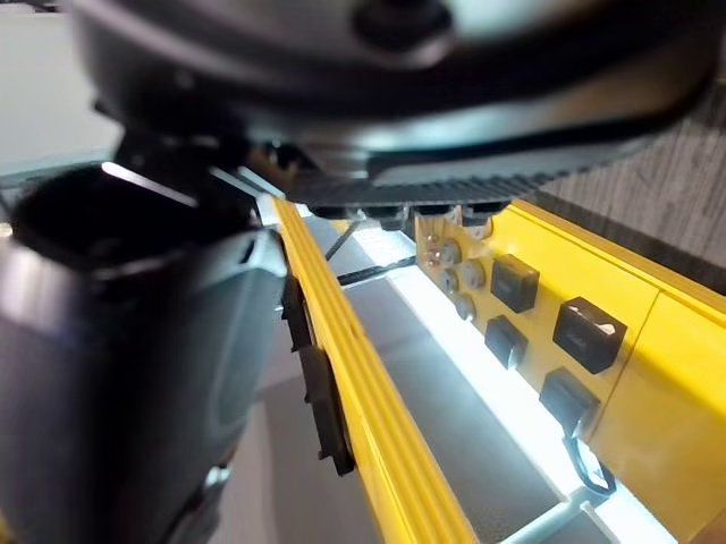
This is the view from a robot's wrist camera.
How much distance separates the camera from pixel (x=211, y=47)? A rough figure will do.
approx. 5 cm

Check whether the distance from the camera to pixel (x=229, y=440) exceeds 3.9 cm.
yes

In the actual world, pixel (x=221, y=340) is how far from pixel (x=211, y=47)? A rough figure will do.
approx. 4 cm

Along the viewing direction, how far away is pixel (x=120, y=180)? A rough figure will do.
approx. 5 cm

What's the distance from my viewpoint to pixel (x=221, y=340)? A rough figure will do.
approx. 6 cm

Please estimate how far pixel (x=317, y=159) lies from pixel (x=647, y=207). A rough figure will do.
approx. 79 cm

